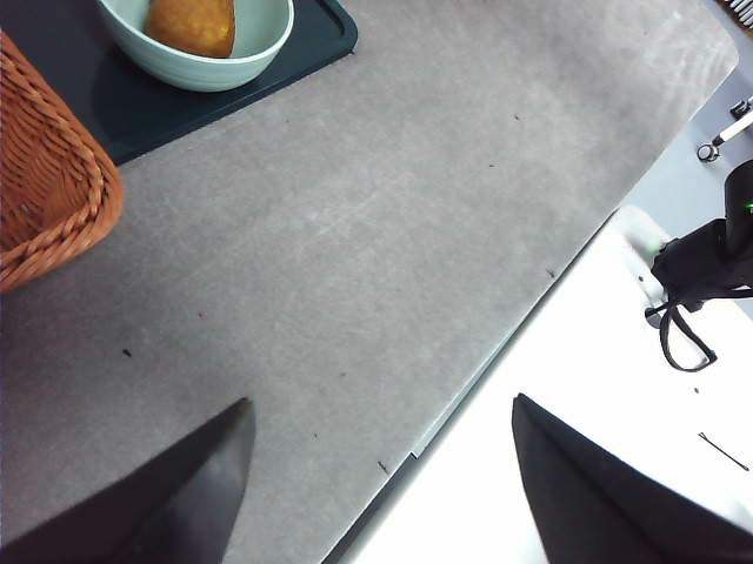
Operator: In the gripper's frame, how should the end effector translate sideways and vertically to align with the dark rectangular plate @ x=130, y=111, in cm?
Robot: left by 16, up by 5
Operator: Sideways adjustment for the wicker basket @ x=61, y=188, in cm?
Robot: left by 16
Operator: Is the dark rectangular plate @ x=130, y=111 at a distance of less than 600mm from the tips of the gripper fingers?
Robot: yes
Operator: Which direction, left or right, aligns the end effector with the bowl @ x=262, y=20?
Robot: left
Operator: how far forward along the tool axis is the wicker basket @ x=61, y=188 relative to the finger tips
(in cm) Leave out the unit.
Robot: 16
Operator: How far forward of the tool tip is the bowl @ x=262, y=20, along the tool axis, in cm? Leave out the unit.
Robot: 30
